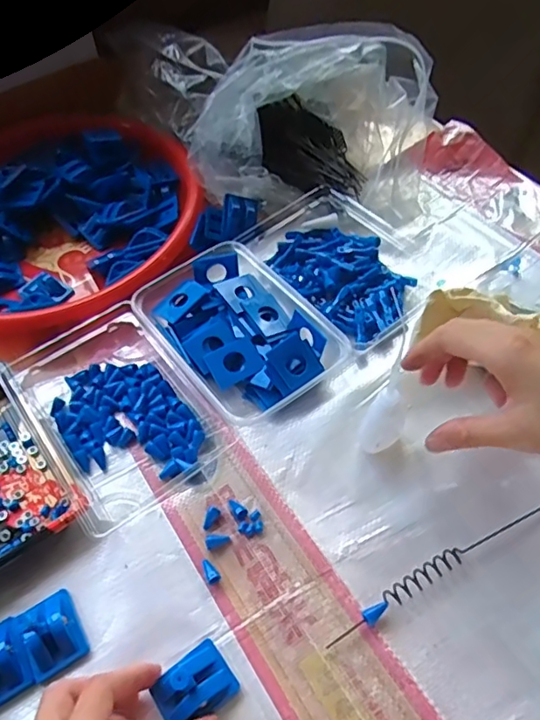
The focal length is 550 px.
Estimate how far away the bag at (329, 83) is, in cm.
56.9
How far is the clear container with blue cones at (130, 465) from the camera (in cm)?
43.2
